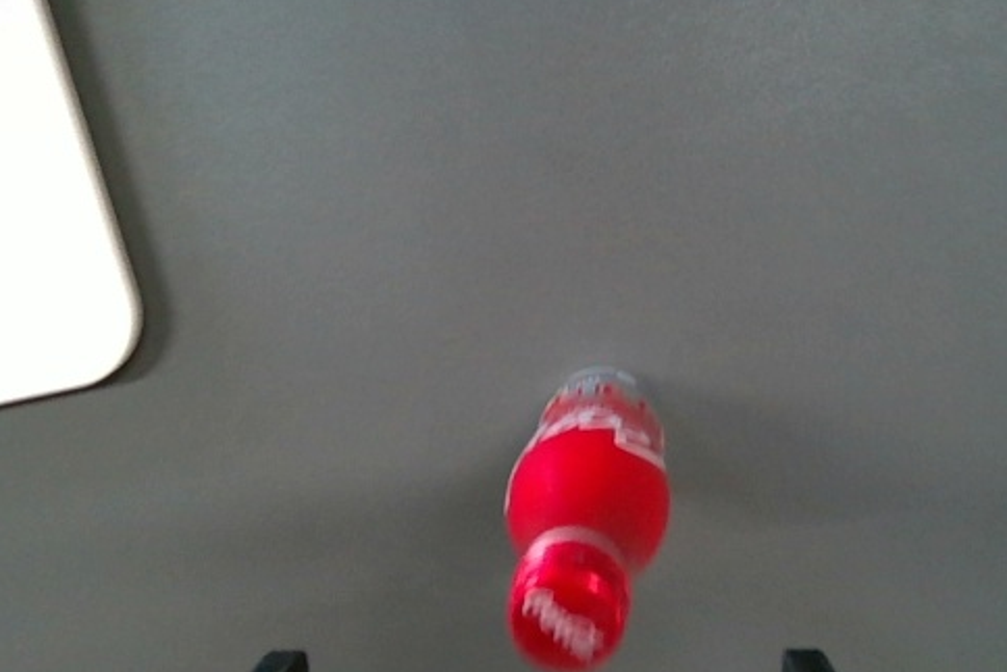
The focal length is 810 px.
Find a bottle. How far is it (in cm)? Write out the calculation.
Position in the image: (589, 492)
Edges: (506, 521), (666, 521)
Apparent span = 666 - 506 = 160 px
Actual span ~ 4.5 cm
Depth = focal length * actual span / apparent span = 810 * 4.5 / 160 = 22.8 cm
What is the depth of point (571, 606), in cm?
16.5
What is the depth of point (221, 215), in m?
0.339
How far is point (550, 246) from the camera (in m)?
0.336
